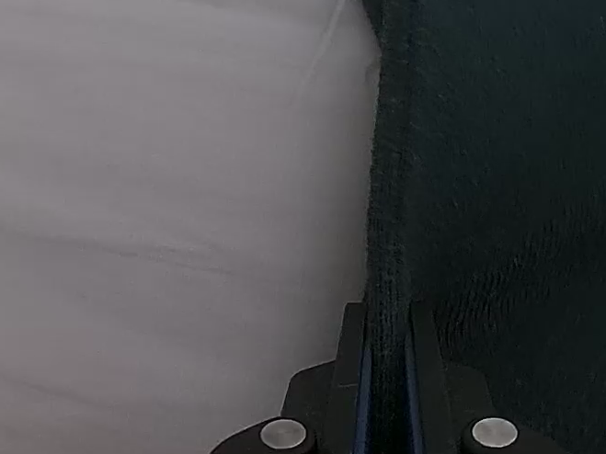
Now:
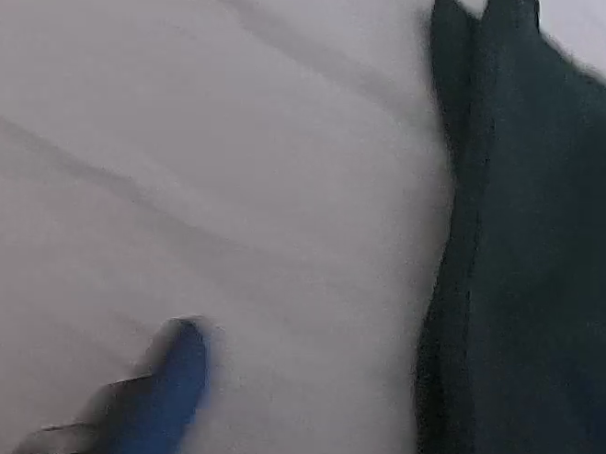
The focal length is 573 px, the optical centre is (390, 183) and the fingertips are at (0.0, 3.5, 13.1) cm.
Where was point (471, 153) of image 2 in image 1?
[389, 39]
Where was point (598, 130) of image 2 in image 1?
out of view
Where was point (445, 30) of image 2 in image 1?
out of view
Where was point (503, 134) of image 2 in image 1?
[435, 3]
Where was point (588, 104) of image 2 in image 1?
out of view
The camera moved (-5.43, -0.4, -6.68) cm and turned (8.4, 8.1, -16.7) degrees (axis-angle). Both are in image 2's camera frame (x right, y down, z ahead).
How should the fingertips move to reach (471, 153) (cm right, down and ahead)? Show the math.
Match in image 1: (389, 39)
Lens distortion: small
Corrected for the turn = (389, 39) rotated by (-8.4, -8.1, 16.7) degrees = (338, 118)
Disparity in x = 338 - 471 = -133 px
Pixels from centre = 338 - 390 = -52 px
Depth = (focal length · move right - pixels from centre · move ahead) / disparity = (573 · (-5.43) - (-52) · (-6.68)) / (-133) = (-3111.39 - 347.36) / (-133) = -3458.75 / (-133) = 26.0 cm
Right of the camera = (x - centre x) · depth / focal length = (471 - 390) · 26.0 / 573 = 3.7 cm
Down from the camera = (y - centre y) · depth / focal length = (153 - 183) · 26.0 / 573 = -1.4 cm
From the fingertips = (right, down, depth) - fingertips = (3.7, -1.4, 26.0) - (0.0, 3.5, 13.1) = (3.7, -4.9, 12.9) cm
Between the fingers? no
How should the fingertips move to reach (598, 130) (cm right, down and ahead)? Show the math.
Match in image 1: out of view, so can't triangulate
Depth by eye ≈ 32.0 cm
Right of the camera ≈ 12.2 cm
Down from the camera ≈ -3.2 cm
From the fingertips = (right, down, depth) - fingertips = (12.2, -3.2, 32.0) - (0.0, 3.5, 13.1) = (12.2, -6.7, 18.9) cm
Between the fingers? no
